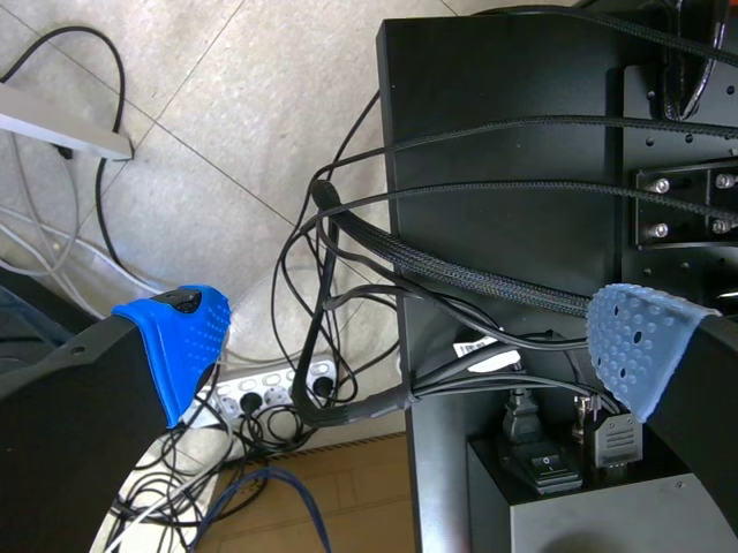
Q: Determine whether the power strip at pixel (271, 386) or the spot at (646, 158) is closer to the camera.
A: spot at (646, 158)
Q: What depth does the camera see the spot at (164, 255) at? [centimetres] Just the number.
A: 84
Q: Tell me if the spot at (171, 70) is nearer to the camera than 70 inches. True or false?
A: True.
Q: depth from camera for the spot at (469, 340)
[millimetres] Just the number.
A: 328
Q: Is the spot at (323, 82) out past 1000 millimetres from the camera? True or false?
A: False.
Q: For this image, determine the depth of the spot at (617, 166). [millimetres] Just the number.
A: 323
